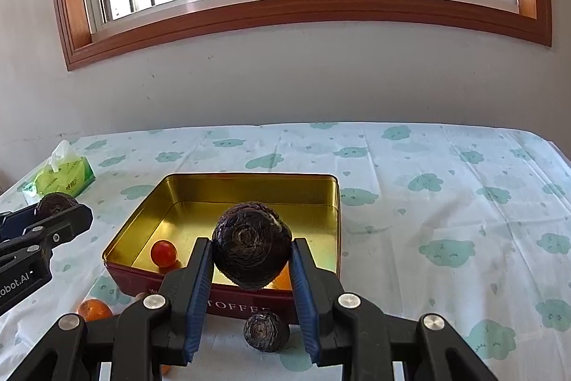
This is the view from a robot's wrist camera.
Suppose a depth sensor's output is colored so far things are bright and near things are dark. Which of the cherry tomato @ (162,251) or the large dark round fruit @ (251,238) shows up darker?
Answer: The large dark round fruit
In a camera coordinate system whose z axis points into the scene, would the large dark round fruit @ (251,238) sit at a lower z than the cherry tomato @ (162,251)?
Answer: Yes
Excluding the object nearer the left edge of the view, which one remains, the cherry tomato @ (162,251) or the dark wrinkled fruit @ (266,332)?
Answer: The dark wrinkled fruit
Quick one: tapping the dark wrinkled fruit @ (266,332) to move it nearer the cherry tomato @ (162,251). left or right side, as seen in the image?
Answer: Right
